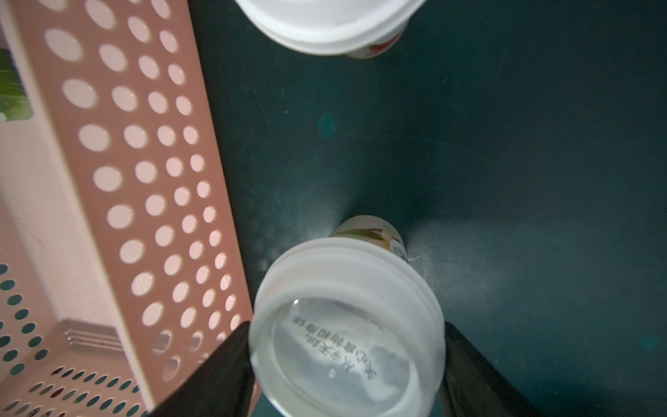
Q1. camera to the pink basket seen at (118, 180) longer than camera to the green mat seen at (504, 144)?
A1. Nope.

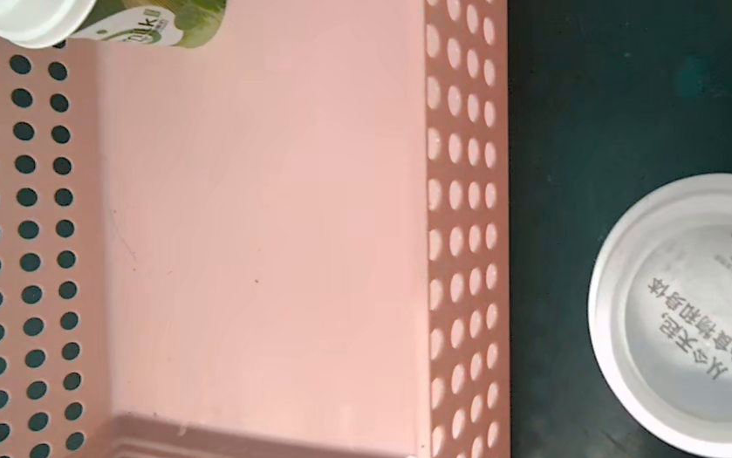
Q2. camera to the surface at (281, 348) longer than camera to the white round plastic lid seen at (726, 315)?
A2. Yep.

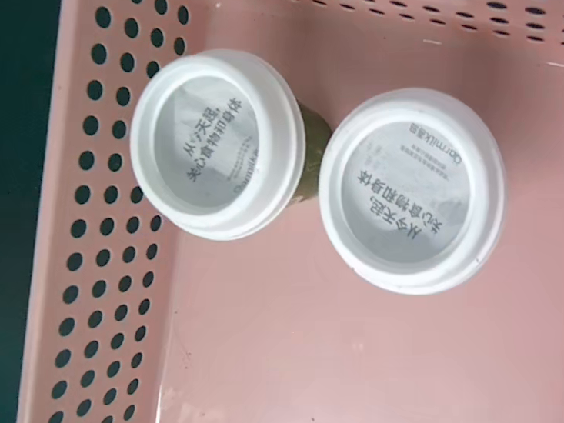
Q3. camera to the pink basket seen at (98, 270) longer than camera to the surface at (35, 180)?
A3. Nope.

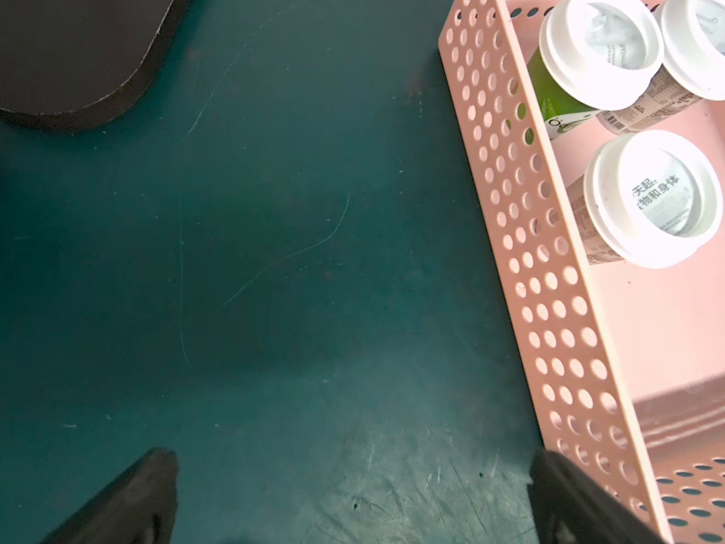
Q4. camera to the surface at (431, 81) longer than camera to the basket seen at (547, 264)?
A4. Yep.

